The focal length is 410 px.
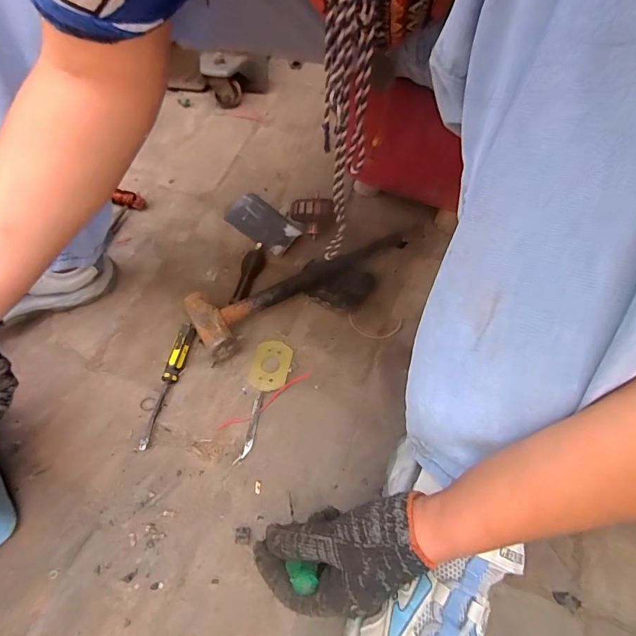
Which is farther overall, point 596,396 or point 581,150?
point 596,396

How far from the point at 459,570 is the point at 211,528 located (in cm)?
25.0

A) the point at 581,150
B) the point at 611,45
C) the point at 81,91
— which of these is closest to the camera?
the point at 611,45

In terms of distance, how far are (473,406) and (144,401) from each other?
1.292 feet

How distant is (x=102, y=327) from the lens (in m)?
0.559

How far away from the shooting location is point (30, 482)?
449 millimetres

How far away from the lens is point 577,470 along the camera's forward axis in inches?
9.33

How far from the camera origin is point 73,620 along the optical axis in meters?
0.382

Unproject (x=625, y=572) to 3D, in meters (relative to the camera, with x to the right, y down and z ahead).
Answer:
(0.288, 0.241, 0.408)

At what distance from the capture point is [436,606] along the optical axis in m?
0.298

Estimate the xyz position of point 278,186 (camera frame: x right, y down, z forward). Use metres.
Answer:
(-0.072, -0.235, 0.736)

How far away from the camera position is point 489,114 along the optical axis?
0.196 metres

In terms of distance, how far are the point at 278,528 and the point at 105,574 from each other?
0.740ft

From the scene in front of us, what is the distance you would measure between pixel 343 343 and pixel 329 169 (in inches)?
13.91

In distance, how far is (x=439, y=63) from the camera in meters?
0.212

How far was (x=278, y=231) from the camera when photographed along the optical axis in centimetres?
65.1

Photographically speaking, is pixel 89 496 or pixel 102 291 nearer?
pixel 89 496

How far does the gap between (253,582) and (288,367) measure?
0.239 metres

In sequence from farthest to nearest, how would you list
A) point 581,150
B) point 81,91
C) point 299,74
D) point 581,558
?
point 299,74
point 581,558
point 81,91
point 581,150

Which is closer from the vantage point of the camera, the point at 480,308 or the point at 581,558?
the point at 480,308

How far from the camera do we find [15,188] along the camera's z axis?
28.0cm

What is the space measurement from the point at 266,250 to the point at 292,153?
252mm

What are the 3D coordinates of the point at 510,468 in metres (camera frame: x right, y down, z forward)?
(0.119, 0.094, 0.265)
